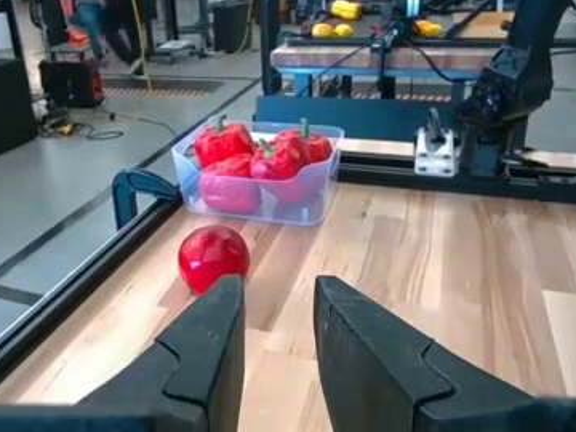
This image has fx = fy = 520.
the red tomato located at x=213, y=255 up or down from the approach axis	Down
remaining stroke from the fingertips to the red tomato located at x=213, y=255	13.1 inches
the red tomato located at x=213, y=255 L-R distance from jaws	Left: 1.3 inches
